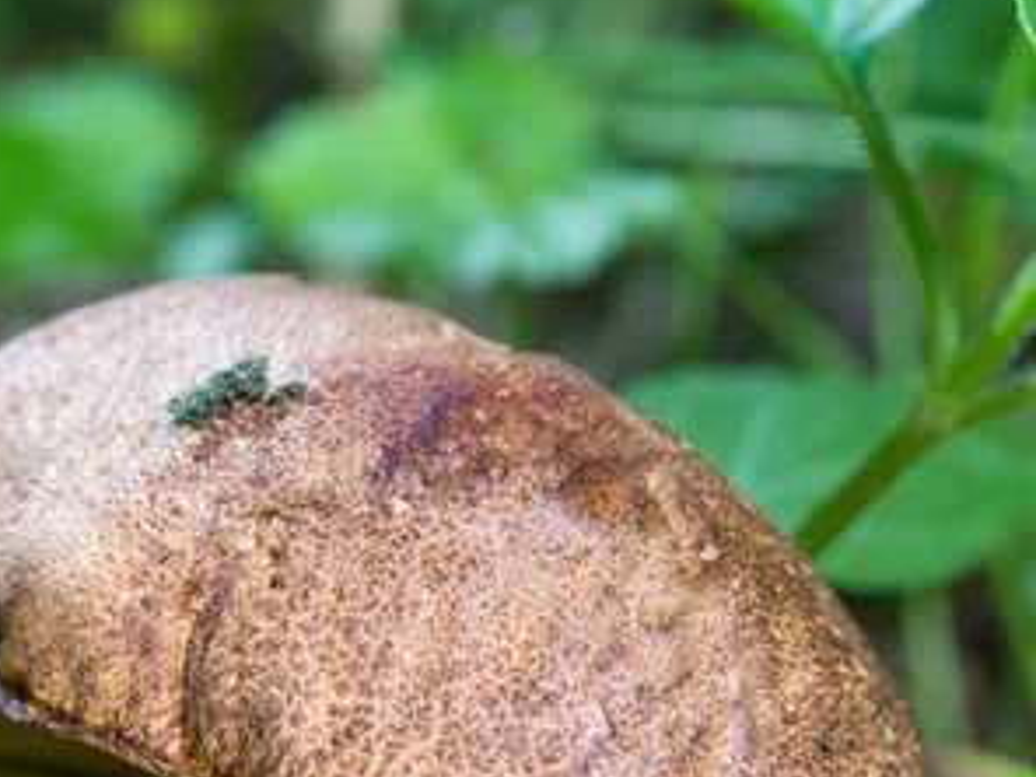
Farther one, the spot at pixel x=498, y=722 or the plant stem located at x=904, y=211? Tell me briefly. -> Probably the plant stem located at x=904, y=211.
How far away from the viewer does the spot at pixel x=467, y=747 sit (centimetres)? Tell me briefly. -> Its depth is about 26.7 cm.
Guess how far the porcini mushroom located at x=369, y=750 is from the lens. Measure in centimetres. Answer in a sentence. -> The camera is 26.6 cm from the porcini mushroom located at x=369, y=750.
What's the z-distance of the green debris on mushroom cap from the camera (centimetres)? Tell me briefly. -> Close to 28.5 cm.
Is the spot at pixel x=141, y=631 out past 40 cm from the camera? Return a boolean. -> False
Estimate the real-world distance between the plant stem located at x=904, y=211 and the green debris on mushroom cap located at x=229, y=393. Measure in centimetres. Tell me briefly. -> 7.7 cm or so.
